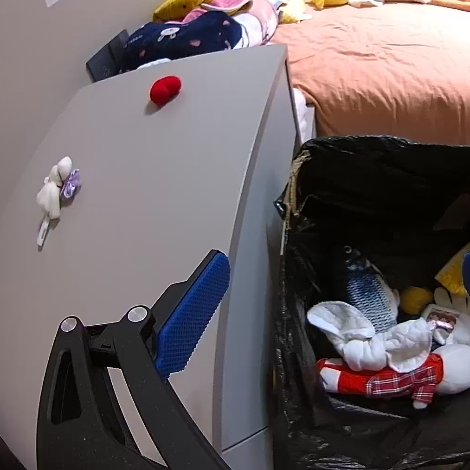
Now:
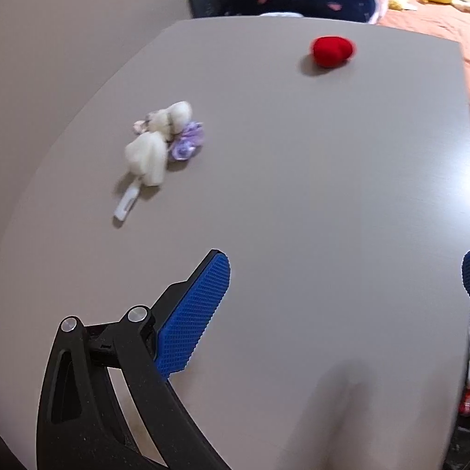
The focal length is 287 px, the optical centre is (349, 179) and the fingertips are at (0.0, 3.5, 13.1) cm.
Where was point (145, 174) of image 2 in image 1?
[49, 211]
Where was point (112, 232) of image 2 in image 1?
[37, 255]
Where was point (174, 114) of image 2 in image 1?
[60, 167]
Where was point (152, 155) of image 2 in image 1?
[50, 197]
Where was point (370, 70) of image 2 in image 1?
[196, 98]
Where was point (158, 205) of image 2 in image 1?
[59, 230]
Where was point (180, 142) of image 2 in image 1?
[67, 185]
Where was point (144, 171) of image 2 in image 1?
[48, 209]
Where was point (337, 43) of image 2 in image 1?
[165, 82]
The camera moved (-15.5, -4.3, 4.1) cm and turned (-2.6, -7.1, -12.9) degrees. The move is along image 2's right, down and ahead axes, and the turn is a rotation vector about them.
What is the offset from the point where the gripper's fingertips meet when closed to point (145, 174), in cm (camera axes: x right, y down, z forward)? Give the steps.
Match in image 1: (49, 211)
Lens distortion: too large to triangulate
Estimated depth ≈ 18.4 cm
Right of the camera ≈ -16.0 cm
Down from the camera ≈ -0.4 cm
From the fingertips = (right, down, depth) − fingertips = (-16.0, -0.4, 18.4) − (0.0, 3.5, 13.1) = (-16.0, -3.9, 5.3) cm
Would the fingertips close on that exact spot? no
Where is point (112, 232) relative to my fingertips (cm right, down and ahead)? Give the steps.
Match in image 1: (37, 255)
Lens distortion: too large to triangulate
Estimated depth ≈ 17.0 cm
Right of the camera ≈ -19.3 cm
Down from the camera ≈ 4.3 cm
From the fingertips = (right, down, depth) − fingertips = (-19.3, 4.3, 17.0) − (0.0, 3.5, 13.1) = (-19.3, 0.8, 3.9) cm
Would the fingertips close on that exact spot? no
